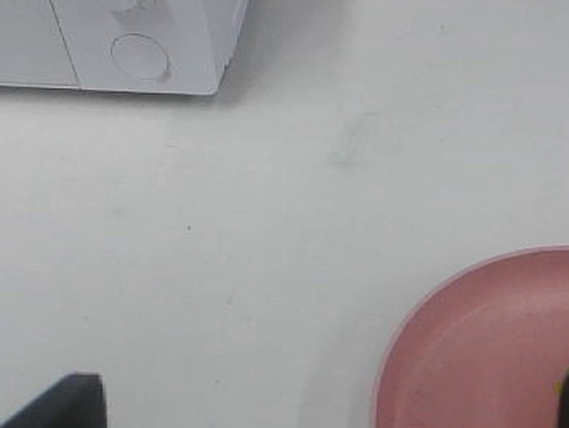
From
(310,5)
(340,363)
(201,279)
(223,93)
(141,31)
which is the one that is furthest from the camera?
(310,5)

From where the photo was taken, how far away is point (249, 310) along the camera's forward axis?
427 mm

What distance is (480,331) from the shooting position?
404mm

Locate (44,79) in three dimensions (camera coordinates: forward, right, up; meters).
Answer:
(0.538, -0.157, 0.088)

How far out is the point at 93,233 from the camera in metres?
0.47

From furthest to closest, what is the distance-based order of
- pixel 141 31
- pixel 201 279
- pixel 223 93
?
pixel 223 93, pixel 141 31, pixel 201 279

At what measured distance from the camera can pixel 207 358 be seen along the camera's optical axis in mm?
409

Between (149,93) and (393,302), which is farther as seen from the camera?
(149,93)

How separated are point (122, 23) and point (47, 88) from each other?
0.338 ft

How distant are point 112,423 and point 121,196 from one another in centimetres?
15.3

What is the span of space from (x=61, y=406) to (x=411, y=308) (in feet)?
1.09

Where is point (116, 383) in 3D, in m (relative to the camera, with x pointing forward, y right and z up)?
(0.403, -0.083, -0.084)

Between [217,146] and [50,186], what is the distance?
10.4 centimetres

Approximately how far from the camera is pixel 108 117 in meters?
0.54

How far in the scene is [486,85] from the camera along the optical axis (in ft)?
1.77

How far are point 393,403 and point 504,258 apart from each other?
9.5 cm

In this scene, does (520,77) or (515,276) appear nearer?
(515,276)

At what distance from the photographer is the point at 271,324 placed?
42.0 centimetres

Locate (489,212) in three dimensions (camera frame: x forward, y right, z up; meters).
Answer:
(0.463, 0.120, 0.001)

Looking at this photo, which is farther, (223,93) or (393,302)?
(223,93)

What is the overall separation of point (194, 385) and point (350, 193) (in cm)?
15.2

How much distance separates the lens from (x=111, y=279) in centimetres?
44.8

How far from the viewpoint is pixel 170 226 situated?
0.47 m
